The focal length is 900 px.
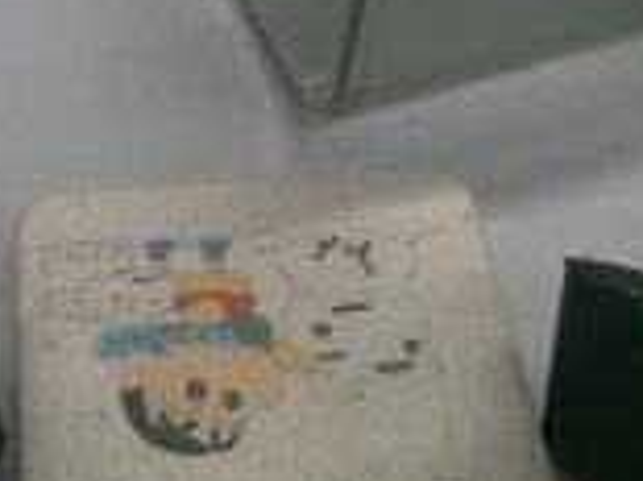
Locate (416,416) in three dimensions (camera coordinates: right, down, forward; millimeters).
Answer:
(10, 19, 101)

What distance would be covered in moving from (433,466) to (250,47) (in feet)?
0.220

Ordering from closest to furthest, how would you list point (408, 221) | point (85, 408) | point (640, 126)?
point (85, 408)
point (408, 221)
point (640, 126)

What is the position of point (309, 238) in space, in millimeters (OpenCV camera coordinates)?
(-2, 0, 110)

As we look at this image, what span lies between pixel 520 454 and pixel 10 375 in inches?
2.22

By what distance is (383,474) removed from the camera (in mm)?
97

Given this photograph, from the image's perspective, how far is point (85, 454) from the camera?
93 millimetres

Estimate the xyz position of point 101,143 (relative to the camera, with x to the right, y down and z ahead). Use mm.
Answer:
(-30, -13, 121)

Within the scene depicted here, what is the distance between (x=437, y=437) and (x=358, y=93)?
0.042 metres

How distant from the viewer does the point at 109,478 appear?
9.2 cm

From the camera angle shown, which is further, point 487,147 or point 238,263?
point 487,147

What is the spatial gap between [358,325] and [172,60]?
0.051 metres

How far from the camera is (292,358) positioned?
0.102 meters

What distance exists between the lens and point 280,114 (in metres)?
0.128

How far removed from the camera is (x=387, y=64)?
0.108m

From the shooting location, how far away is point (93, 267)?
10.5 centimetres

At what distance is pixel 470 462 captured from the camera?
94 mm

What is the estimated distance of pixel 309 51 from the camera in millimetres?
116

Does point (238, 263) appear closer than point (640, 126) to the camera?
Yes

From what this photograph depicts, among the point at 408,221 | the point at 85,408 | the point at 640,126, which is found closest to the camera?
the point at 85,408

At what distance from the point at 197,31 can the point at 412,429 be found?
2.67 inches

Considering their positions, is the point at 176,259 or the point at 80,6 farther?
the point at 80,6
